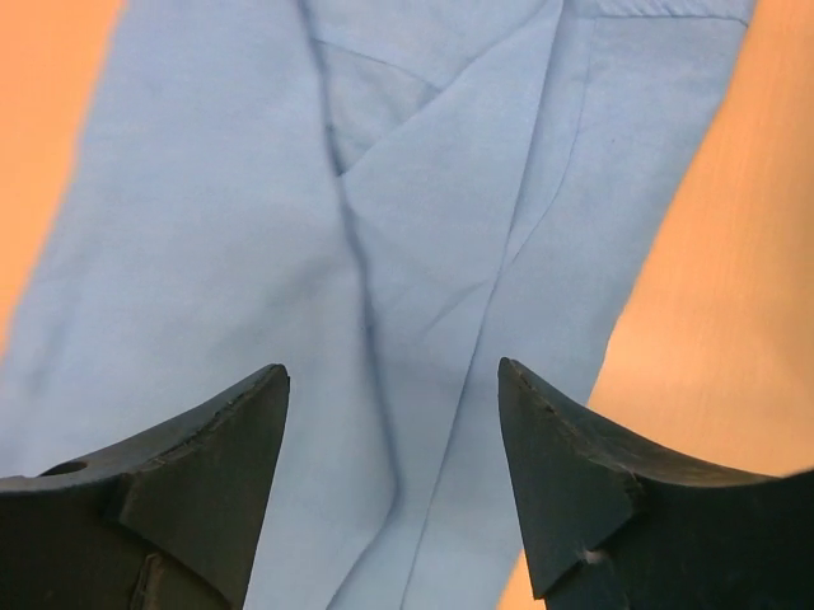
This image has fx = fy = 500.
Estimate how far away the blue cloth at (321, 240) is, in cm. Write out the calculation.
Actual size ≈ 25.9 cm
Edge pixels: (80, 155), (605, 341)
Size in pixels = √((605 - 80)² + (341 - 155)²) = 557 px
Depth = focal length · actual size / size in pixels = 500 · 25.9 / 557 = 23.2 cm
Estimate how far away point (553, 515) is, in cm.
9.3
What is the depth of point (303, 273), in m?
0.226
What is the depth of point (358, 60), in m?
0.229
